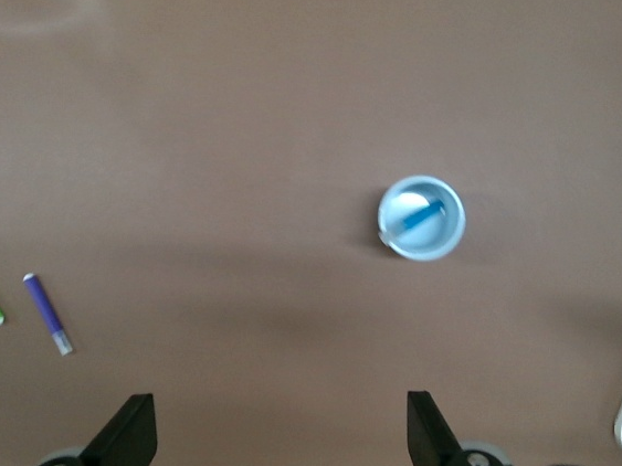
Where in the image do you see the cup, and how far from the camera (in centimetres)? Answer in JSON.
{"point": [451, 232], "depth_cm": 48.3}
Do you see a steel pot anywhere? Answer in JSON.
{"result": false}
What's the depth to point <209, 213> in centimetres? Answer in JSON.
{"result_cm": 60.0}
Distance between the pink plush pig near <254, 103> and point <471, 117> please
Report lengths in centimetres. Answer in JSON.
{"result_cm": null}
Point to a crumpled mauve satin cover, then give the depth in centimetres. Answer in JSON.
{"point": null, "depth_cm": null}
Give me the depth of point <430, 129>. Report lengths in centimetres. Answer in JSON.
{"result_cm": 55.2}
